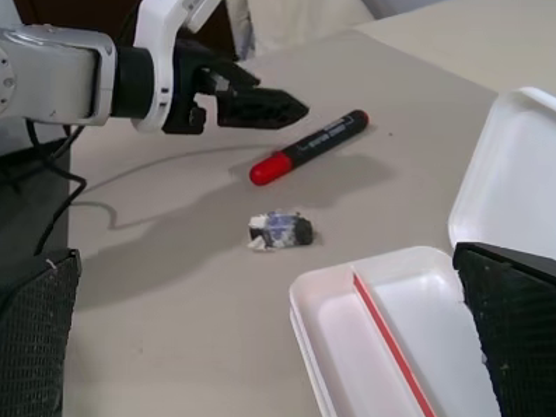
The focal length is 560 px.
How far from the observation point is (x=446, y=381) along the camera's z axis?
0.808 ft

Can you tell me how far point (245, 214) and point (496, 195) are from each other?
177mm

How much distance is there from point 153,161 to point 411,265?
0.278 m

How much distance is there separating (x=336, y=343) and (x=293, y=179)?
17.9cm

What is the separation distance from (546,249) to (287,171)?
22.9 cm

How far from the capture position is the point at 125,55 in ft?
1.130

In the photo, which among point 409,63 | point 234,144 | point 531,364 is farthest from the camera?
point 409,63

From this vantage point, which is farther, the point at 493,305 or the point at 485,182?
the point at 485,182

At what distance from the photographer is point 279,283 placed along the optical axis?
0.325 meters

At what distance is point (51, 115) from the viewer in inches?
12.90

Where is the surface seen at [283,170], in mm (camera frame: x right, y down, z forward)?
(4, -30, 434)

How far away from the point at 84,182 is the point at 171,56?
17.4 centimetres

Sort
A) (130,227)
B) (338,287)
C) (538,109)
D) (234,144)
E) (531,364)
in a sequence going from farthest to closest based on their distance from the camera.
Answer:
(234,144), (130,227), (338,287), (538,109), (531,364)

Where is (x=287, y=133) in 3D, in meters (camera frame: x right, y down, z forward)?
(0.008, -0.067, 0.501)

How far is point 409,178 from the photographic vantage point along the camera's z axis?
1.324ft

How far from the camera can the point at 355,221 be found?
1.211 feet

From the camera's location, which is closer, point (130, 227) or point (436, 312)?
point (436, 312)

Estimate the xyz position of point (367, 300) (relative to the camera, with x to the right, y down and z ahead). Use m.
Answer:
(0.045, 0.047, 0.286)

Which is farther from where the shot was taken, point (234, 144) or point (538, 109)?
point (234, 144)

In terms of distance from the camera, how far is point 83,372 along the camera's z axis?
0.932 ft

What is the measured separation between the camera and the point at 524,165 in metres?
0.257

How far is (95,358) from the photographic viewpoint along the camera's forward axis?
292mm
